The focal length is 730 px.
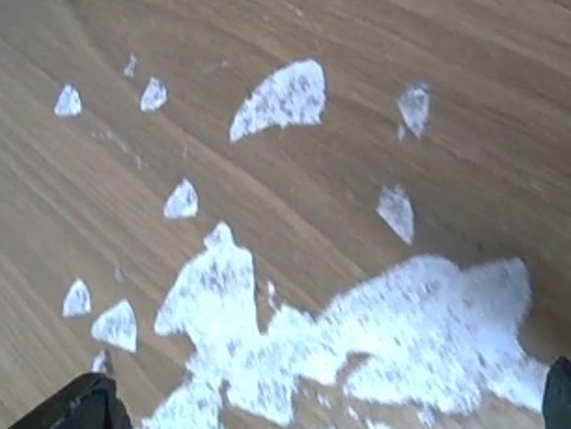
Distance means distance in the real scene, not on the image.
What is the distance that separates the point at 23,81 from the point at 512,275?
152 millimetres

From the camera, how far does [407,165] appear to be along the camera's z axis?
0.434ft

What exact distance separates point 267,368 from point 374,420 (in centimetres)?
2.7

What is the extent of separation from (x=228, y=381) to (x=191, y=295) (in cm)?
2.1

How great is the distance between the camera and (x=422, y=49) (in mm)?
130

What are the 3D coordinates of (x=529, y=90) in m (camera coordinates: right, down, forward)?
(0.040, -0.020, 0.117)

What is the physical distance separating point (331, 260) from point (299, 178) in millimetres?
18

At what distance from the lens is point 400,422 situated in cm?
13.4

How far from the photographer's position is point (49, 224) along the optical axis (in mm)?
203

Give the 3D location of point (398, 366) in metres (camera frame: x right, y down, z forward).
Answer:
(0.021, 0.028, 0.134)

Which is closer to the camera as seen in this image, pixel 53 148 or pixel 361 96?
pixel 361 96

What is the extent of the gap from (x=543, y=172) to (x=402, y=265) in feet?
0.103

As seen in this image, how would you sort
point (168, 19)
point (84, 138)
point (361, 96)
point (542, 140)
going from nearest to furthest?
point (542, 140), point (361, 96), point (168, 19), point (84, 138)

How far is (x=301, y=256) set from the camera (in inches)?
5.84

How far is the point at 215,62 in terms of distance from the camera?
0.163 meters

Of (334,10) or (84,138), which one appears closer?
(334,10)

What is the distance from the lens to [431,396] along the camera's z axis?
5.13 inches

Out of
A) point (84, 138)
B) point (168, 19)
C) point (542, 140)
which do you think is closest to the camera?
point (542, 140)

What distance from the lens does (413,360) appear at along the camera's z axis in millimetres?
132

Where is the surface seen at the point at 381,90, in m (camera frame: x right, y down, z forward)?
(0.018, -0.023, 0.135)

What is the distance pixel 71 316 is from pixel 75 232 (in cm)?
2.2

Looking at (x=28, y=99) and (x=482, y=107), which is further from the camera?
(x=28, y=99)

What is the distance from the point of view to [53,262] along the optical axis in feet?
0.663
